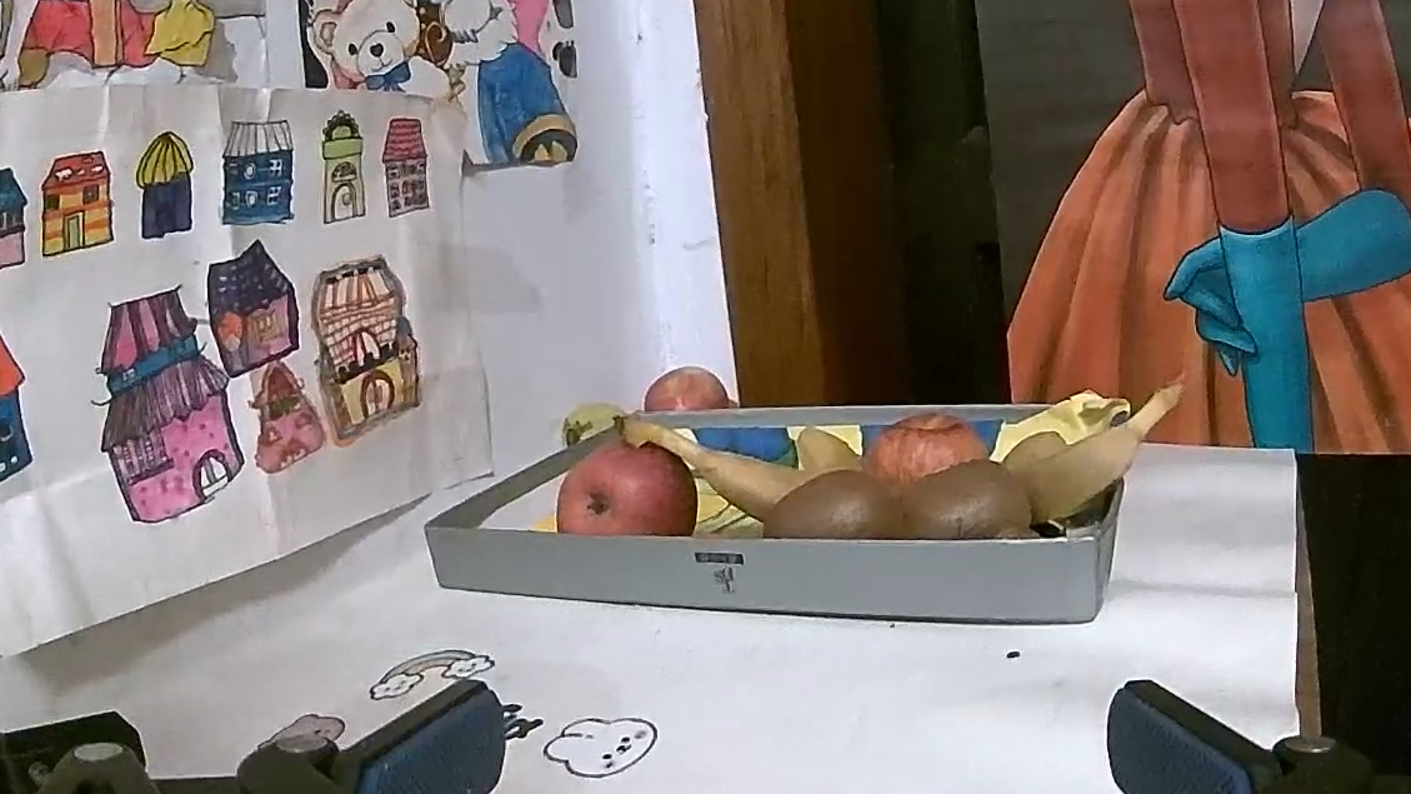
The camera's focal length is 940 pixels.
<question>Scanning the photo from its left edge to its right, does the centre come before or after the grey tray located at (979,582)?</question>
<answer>before</answer>
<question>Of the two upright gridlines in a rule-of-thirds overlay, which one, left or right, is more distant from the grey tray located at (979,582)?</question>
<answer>left</answer>
